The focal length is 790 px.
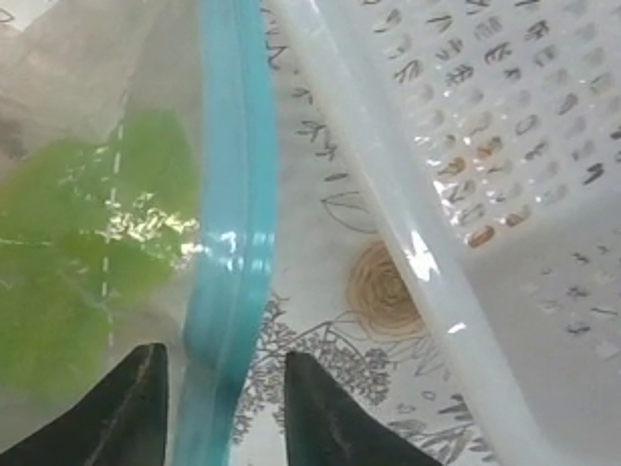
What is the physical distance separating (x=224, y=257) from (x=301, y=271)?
0.428ft

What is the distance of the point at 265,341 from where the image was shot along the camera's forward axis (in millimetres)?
290

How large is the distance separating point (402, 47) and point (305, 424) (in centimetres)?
19.8

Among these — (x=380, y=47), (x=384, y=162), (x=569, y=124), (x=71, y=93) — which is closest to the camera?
(x=384, y=162)

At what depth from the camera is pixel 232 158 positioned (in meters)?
0.162

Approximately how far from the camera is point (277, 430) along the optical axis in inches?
11.74

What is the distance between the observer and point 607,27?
0.296m

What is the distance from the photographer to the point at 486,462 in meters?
0.323

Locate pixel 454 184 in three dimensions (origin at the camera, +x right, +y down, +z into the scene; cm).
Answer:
(5.1, -1.7, 29.1)

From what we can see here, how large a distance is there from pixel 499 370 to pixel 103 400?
0.113 m

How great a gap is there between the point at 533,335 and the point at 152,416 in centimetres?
18.3

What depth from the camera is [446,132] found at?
0.287m

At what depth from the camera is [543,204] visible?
303 mm

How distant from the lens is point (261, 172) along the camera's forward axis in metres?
0.164

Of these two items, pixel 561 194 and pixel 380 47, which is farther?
pixel 561 194

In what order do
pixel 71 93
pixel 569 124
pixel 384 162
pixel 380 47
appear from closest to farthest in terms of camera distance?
pixel 384 162 < pixel 71 93 < pixel 380 47 < pixel 569 124

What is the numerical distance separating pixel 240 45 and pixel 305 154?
0.376 ft

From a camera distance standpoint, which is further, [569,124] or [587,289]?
[569,124]

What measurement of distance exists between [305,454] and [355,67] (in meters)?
0.104

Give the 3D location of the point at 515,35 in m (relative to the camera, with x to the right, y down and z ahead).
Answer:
(0.070, -0.069, 0.287)

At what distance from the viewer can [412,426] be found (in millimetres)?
312

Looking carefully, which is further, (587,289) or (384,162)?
(587,289)

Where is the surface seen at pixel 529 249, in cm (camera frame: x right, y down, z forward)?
(7.9, 0.6, 29.9)
